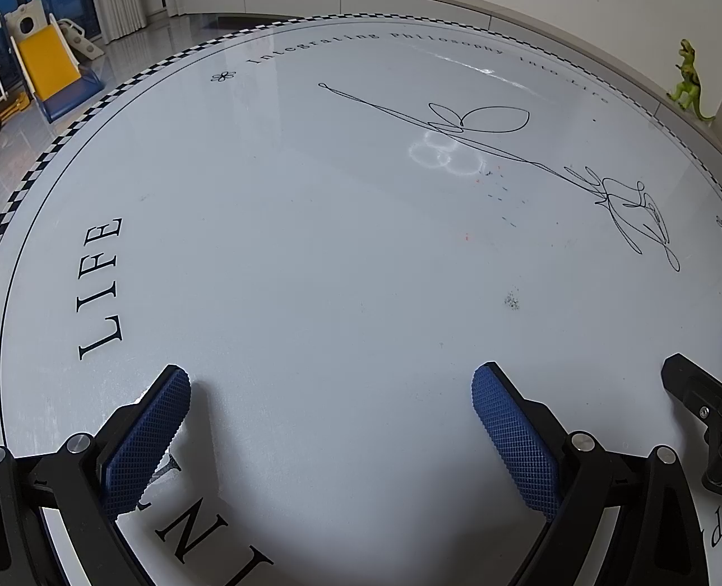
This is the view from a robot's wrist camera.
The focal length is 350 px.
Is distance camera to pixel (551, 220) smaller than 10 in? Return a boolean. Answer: True
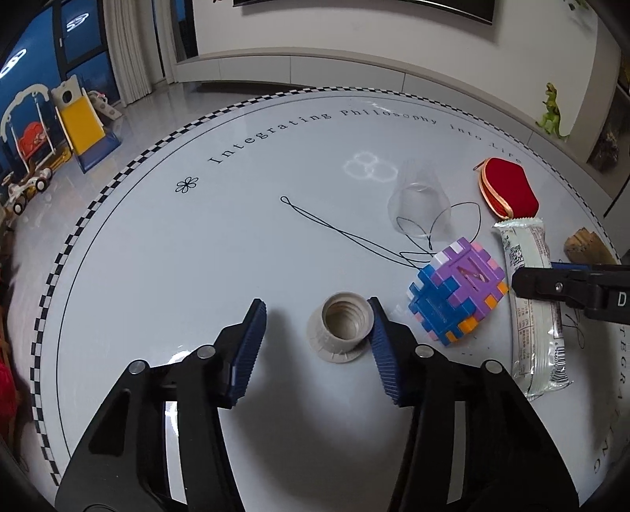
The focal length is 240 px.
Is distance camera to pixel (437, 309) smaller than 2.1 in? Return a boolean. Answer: False
